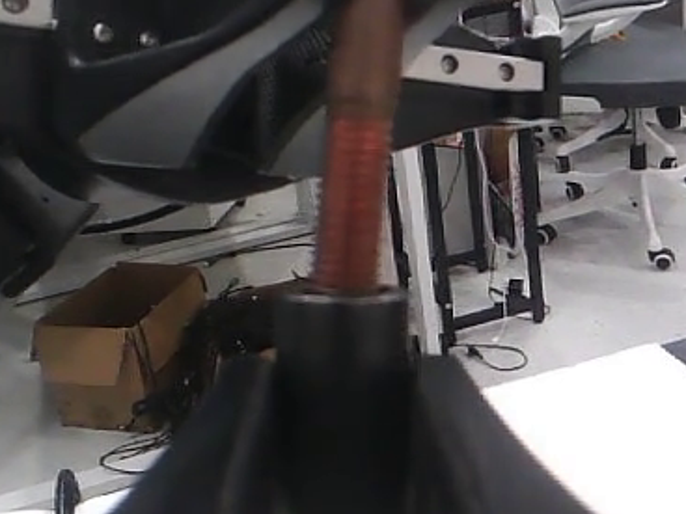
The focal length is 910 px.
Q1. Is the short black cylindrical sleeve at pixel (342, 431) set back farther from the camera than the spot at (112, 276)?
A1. no

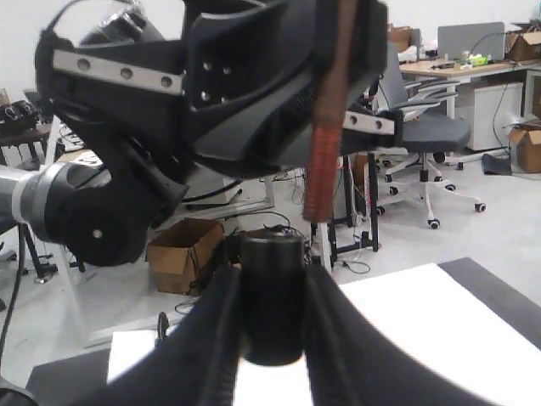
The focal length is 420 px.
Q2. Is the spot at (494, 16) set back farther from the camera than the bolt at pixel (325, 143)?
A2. yes

